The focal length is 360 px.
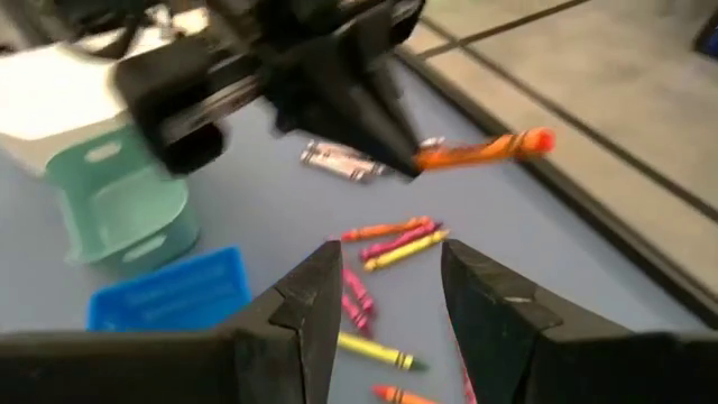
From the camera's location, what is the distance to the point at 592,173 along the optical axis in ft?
5.177

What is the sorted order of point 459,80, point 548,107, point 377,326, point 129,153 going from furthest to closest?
point 459,80 > point 548,107 > point 129,153 > point 377,326

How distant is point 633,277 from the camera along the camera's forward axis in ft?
1.088

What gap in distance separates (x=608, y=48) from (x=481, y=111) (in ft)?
7.816

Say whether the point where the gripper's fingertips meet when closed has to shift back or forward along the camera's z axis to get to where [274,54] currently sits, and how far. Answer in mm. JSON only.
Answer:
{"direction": "forward", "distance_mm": 49}

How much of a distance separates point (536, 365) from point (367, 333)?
259 mm

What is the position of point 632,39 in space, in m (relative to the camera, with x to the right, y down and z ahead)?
(1.731, -1.018, 2.275)

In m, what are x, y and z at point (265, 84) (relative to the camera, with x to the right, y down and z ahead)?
(-0.042, -0.053, 0.167)

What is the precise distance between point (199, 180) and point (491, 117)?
35.9 centimetres

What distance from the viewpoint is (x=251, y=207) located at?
0.390 meters

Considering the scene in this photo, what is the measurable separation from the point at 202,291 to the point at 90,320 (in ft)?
0.258

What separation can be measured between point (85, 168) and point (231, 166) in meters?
0.146

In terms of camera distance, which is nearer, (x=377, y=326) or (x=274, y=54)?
(x=274, y=54)

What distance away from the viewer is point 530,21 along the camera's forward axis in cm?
245.3

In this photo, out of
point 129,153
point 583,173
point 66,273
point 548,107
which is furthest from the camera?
point 548,107

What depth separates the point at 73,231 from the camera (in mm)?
326

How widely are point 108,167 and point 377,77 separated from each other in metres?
0.356

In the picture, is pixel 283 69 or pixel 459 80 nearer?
pixel 283 69

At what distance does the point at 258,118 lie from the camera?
1.578 ft

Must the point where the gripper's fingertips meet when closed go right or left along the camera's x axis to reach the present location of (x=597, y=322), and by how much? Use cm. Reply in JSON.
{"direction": "right", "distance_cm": 3.0}

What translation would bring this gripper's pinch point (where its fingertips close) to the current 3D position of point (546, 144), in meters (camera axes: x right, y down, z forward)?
(0.051, -0.037, 0.009)

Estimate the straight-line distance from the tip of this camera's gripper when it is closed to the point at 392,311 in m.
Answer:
0.223

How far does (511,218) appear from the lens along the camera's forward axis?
1.230ft

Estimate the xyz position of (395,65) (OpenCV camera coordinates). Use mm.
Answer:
(57, -207, 554)

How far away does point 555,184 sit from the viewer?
1.274 feet

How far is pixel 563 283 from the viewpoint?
330 millimetres

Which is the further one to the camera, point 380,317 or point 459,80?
point 459,80
